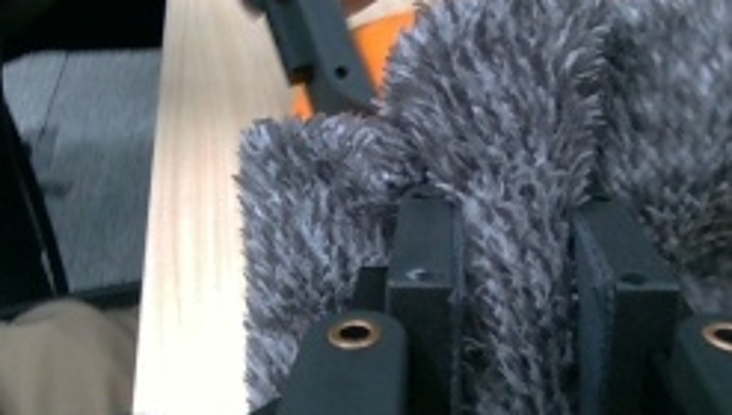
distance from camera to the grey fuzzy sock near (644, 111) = 9 centimeters
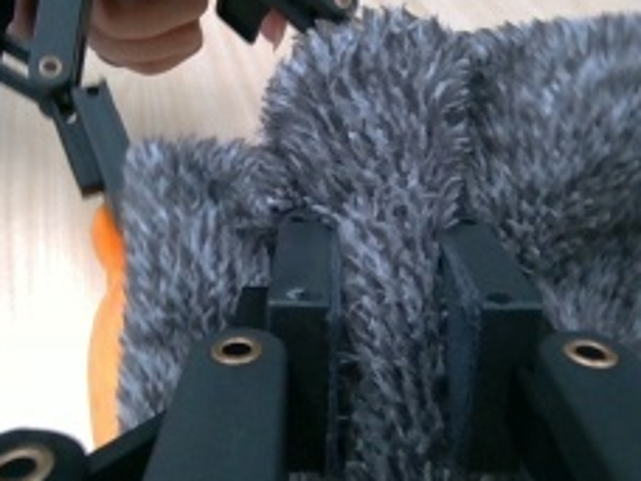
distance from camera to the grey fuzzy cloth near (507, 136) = 9 centimeters
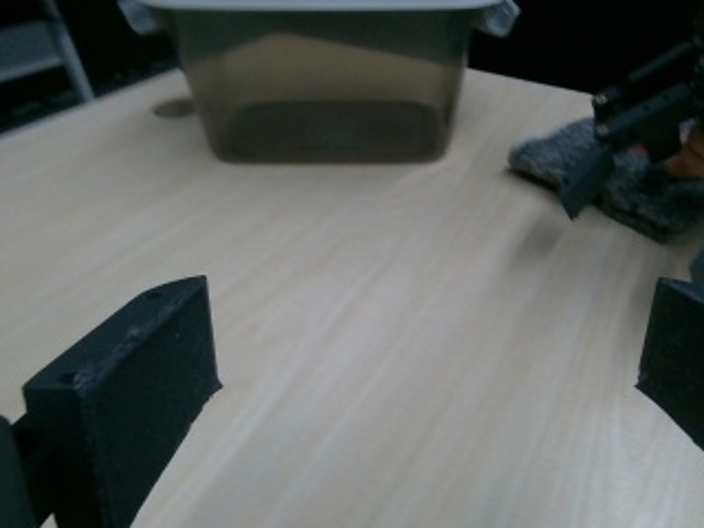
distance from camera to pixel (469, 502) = 19 centimeters
